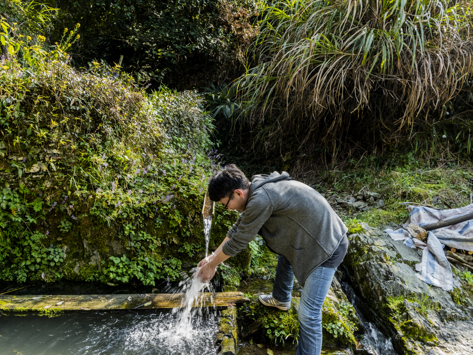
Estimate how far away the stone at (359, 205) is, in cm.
449.6
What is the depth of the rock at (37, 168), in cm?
275.4
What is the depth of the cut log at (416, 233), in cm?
322.5
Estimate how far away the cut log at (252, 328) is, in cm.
220.9
